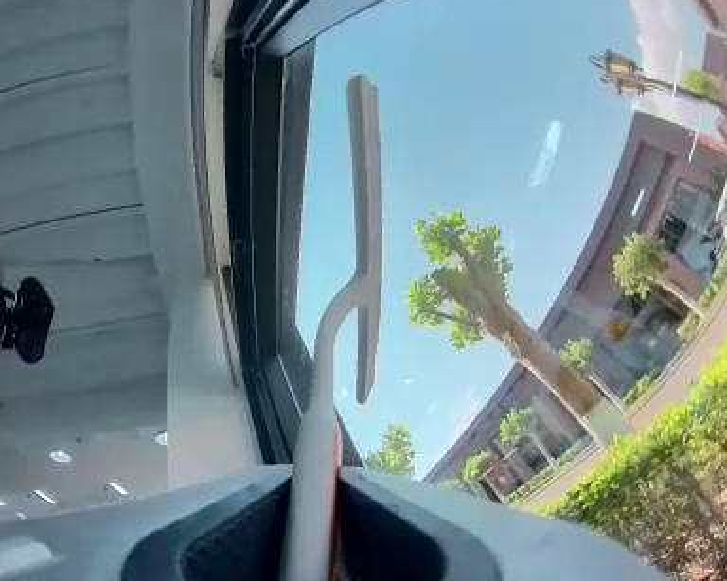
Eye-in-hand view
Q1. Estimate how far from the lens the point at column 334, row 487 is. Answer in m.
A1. 0.086 m

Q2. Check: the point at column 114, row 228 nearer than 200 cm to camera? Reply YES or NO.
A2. YES

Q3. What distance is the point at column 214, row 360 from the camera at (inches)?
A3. 31.8 in

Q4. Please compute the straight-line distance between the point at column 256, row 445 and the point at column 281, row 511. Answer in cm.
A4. 65.2 cm

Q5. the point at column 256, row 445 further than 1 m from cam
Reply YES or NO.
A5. NO

